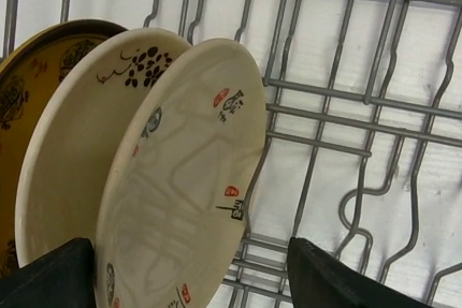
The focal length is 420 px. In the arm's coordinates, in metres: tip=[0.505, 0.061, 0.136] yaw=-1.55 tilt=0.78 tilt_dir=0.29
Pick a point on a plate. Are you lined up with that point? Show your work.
Plate: pixel (172, 210)
Spot straight below the gripper: (244, 200)
Error right in the picture ≈ -0.027 m
Error up in the picture ≈ 0.003 m
Picture right, in the arm's axes = (cos(yaw), sin(yaw)) = (cos(-1.55), sin(-1.55)) = (0.021, -1.000)
Picture up, in the arm's axes = (-sin(yaw), cos(yaw)) = (1.000, 0.021)
Move = error right × picture right + error up × picture up = -0.027 × (0.021, -1.000) + 0.003 × (1.000, 0.021) = (0.002, 0.027) m
New position = tip + move = (0.505, 0.061) + (0.002, 0.027) = (0.507, 0.088) m
Length of the move = √(0.002² + 0.027²) = 0.027 m
Lined up (within 0.02 m)? 0.027 ≥ 0.02, so no
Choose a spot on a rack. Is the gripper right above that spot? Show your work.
Rack: pixel (399, 48)
Spot straight below the gripper: (244, 200)
Error right in the picture ≈ 0.086 m
Error up in the picture ≈ 0.087 m
Picture right, in the arm's axes = (cos(yaw), sin(yaw)) = (cos(-1.55), sin(-1.55)) = (0.021, -1.000)
Picture up, in the arm's axes = (-sin(yaw), cos(yaw)) = (1.000, 0.021)
Move = error right × picture right + error up × picture up = 0.086 × (0.021, -1.000) + 0.087 × (1.000, 0.021) = (0.089, -0.084) m
New position = tip + move = (0.505, 0.061) + (0.089, -0.084) = (0.594, -0.023) m
Length of the move = √(0.089² + (-0.084)²) = 0.122 m
Lined up (within 0.02 m)? 0.122 ≥ 0.02, so no
